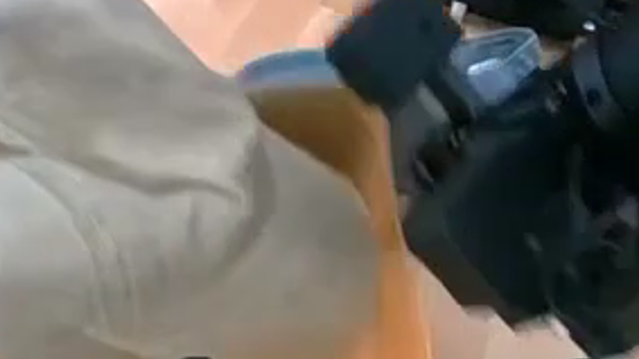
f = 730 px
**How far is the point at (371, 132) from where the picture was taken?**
41.3 centimetres

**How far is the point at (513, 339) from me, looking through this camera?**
40.9 centimetres

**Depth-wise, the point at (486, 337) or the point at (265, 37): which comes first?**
the point at (486, 337)

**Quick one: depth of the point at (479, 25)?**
64.3 centimetres

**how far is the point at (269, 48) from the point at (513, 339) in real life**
30.1 centimetres

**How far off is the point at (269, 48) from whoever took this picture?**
58.6 centimetres

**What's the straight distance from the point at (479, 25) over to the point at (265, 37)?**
18.6 centimetres

